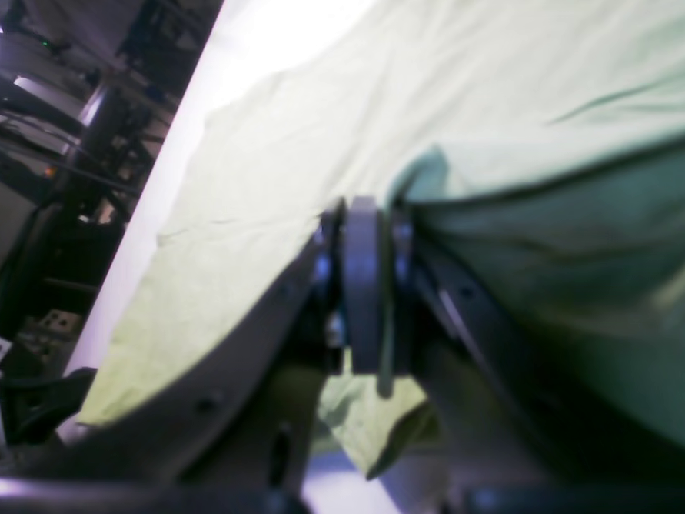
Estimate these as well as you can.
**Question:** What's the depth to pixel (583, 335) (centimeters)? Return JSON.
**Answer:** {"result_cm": 11.5}

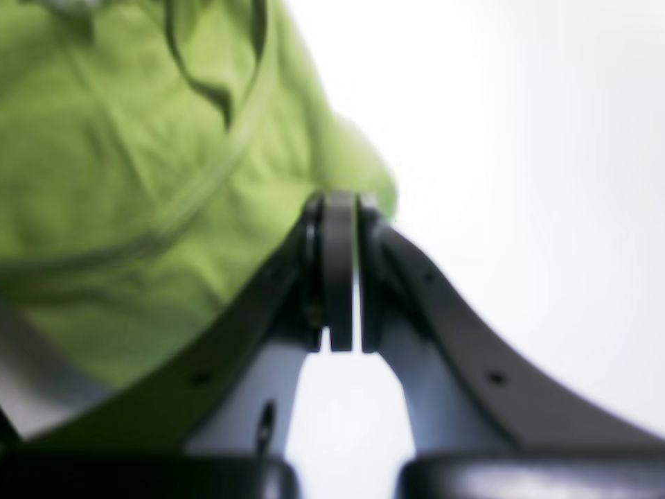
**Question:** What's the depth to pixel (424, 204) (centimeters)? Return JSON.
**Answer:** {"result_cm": 20.0}

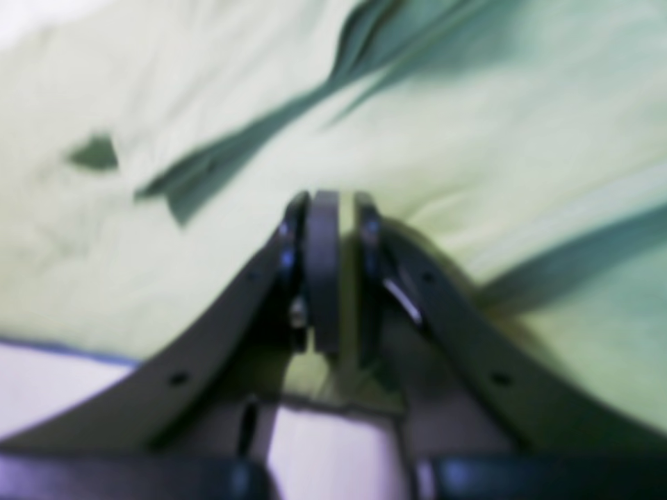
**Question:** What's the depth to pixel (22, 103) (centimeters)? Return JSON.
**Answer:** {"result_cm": 30.2}

